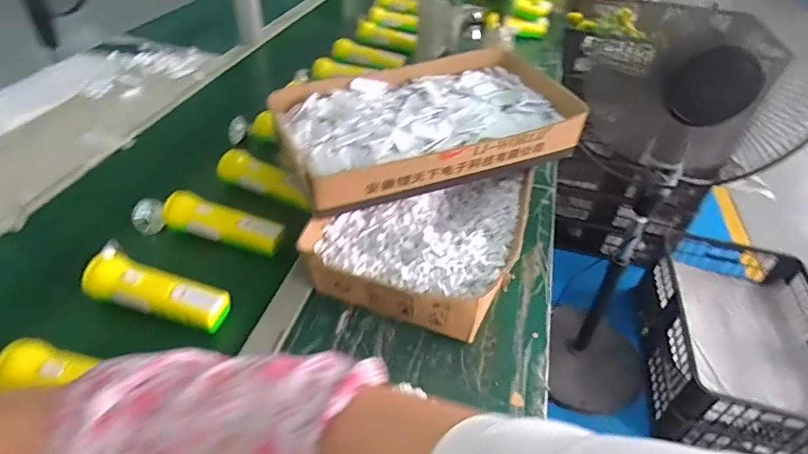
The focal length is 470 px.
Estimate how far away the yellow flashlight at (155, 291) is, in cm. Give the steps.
Opposite edges: (84, 269), (228, 311)
Actual size ≈ 17.8 cm
Size in pixels = √((228 - 84)² + (311 - 269)²) = 150 px
Distance from the camera = focal length · actual size / size in pixels = 470 · 17.8 / 150 = 55.8 cm
